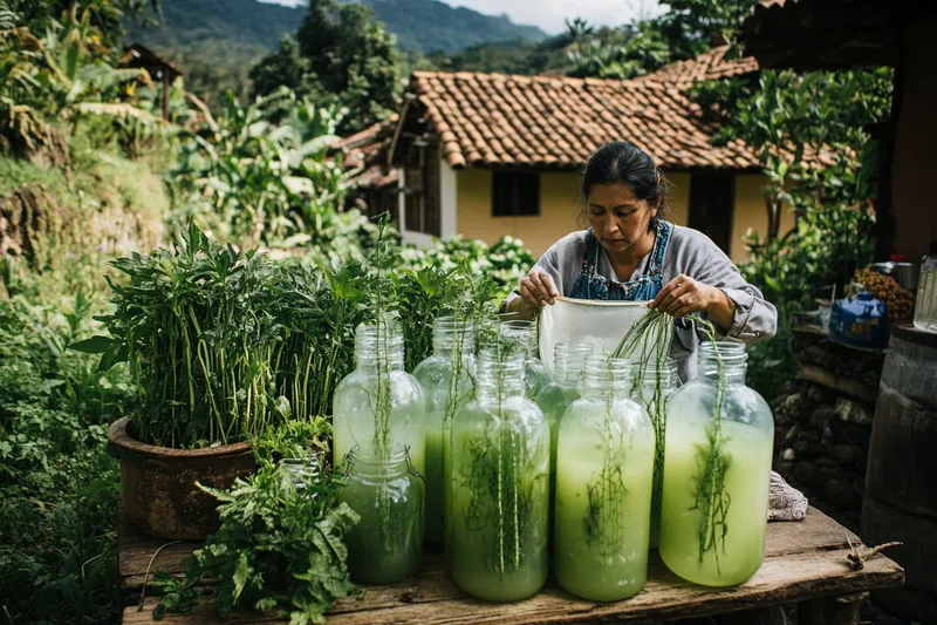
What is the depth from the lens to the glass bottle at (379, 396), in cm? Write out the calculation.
Edges: (380, 321), (378, 457)
Real size across the line of sight ≈ 26.1 cm
Size in the image = √((380 − 378)² + (457 − 321)²) = 136 px
Focal length ≈ 710 px
Distance from the camera = focal length × real size ÷ size in the image = 710 × 26.1 ÷ 136 = 136.3 cm
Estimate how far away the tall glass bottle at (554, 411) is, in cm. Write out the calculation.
Edges: (591, 346), (549, 497)
Real size across the line of sight ≈ 32.0 cm
Size in the image = √((591 − 549)² + (497 − 346)²) = 157 px
Distance from the camera = focal length × real size ÷ size in the image = 710 × 32.0 ÷ 157 = 144.7 cm
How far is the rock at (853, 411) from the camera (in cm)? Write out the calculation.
Edges: (834, 407), (872, 416)
Real size across the line of sight ≈ 23.2 cm
Size in the image = √((872 − 834)² + (416 − 407)²) = 39 px
Distance from the camera = focal length × real size ÷ size in the image = 710 × 23.2 ÷ 39 = 422.4 cm
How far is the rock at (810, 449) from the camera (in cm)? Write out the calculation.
Edges: (792, 448), (825, 448)
Real size across the line of sight ≈ 21.3 cm
Size in the image = 825 − 792 = 33 px
Distance from the camera = focal length × real size ÷ size in the image = 710 × 21.3 ÷ 33 = 458.3 cm
